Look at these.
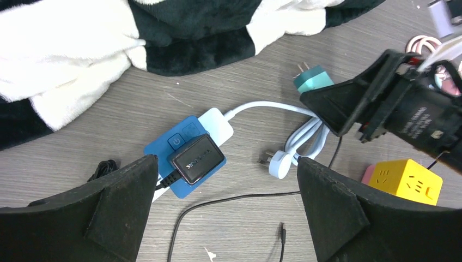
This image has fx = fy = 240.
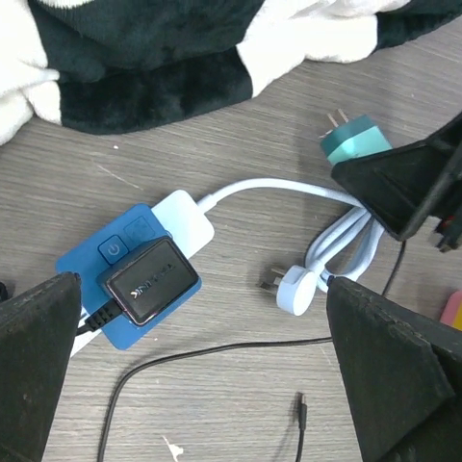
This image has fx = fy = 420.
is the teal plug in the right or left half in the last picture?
right
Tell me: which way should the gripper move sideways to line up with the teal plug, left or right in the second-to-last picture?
right
